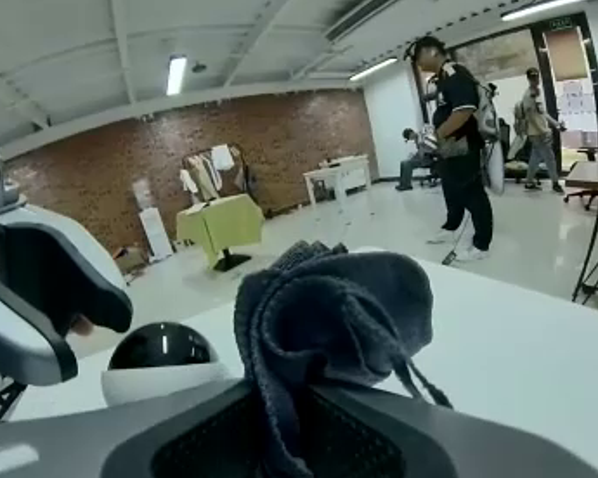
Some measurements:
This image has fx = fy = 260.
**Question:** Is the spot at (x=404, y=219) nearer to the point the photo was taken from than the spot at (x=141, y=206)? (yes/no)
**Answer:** Yes.

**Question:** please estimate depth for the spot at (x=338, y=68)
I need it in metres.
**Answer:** Along the camera's viewing axis, the spot at (x=338, y=68) is 4.86 metres out.

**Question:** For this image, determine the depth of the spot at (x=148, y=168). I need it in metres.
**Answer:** Looking through the camera, the spot at (x=148, y=168) is about 3.98 metres away.

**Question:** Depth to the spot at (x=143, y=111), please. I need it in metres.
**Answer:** The distance between the lens and the spot at (x=143, y=111) is 3.78 metres.

